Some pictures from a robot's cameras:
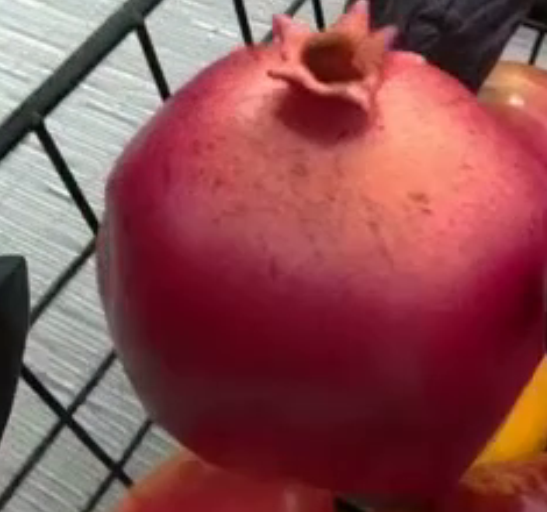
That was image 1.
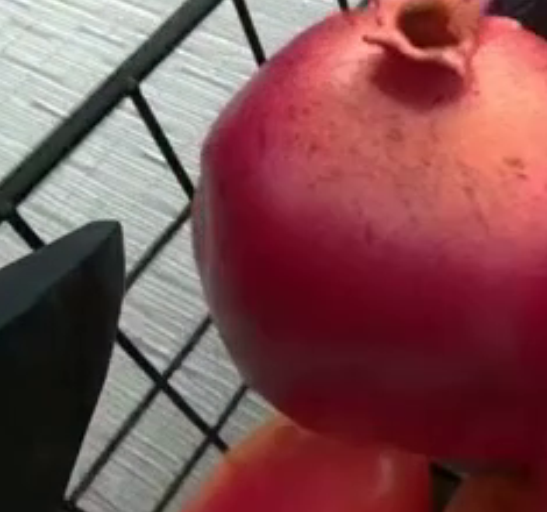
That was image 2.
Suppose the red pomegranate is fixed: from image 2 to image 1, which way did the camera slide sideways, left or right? right
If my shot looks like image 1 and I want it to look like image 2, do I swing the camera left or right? left
